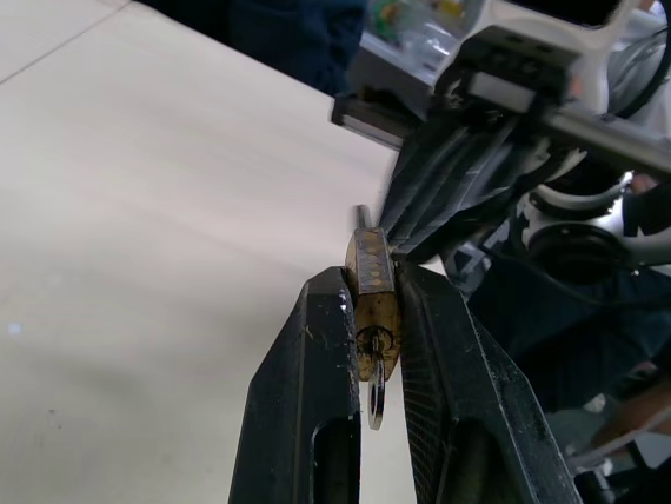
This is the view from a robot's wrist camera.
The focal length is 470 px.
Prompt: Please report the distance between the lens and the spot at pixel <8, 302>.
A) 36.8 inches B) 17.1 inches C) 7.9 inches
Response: C)

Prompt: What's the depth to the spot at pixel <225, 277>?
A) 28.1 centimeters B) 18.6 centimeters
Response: A)

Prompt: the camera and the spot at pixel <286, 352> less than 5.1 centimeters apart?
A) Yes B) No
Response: B)

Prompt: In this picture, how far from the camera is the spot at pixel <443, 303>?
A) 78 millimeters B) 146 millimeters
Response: A)

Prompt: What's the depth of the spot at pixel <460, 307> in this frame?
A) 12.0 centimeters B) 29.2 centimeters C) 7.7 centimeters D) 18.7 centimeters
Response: C)

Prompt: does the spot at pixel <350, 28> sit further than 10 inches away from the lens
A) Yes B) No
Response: A)

